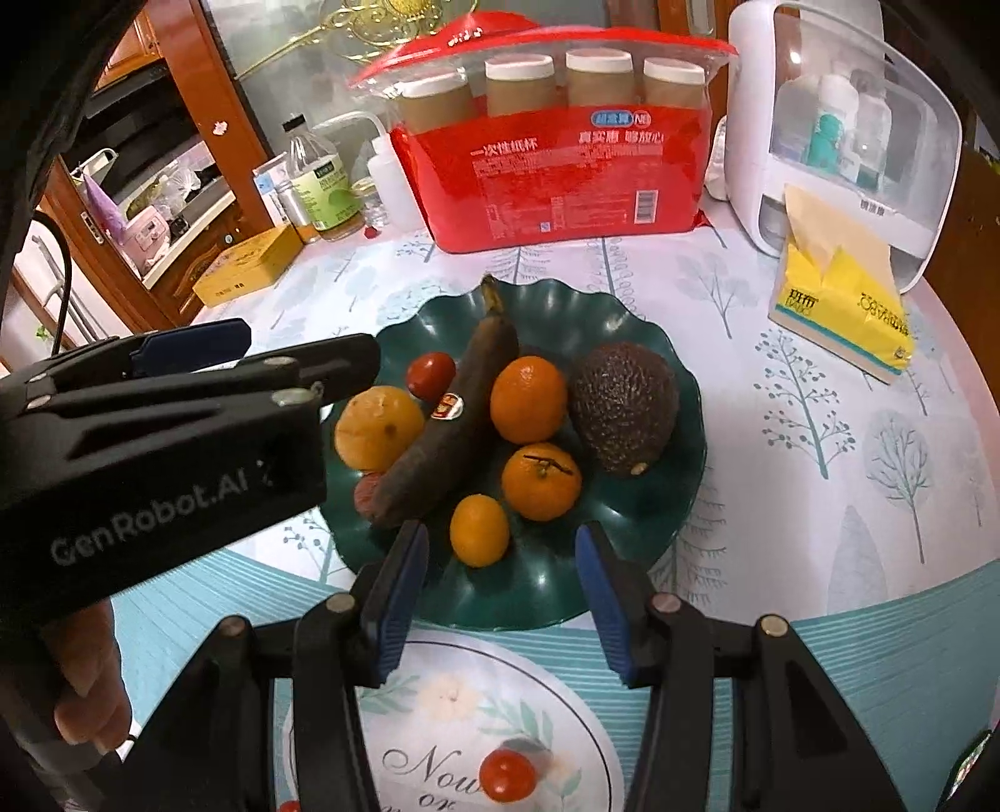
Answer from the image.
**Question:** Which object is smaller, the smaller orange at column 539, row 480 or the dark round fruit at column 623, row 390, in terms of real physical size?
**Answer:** The smaller orange.

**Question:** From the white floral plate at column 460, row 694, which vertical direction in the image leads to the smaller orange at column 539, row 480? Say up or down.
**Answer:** Up.

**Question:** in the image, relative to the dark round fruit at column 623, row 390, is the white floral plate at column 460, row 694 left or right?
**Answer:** Left.

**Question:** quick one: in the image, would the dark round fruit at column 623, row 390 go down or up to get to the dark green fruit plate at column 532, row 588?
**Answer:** Down.

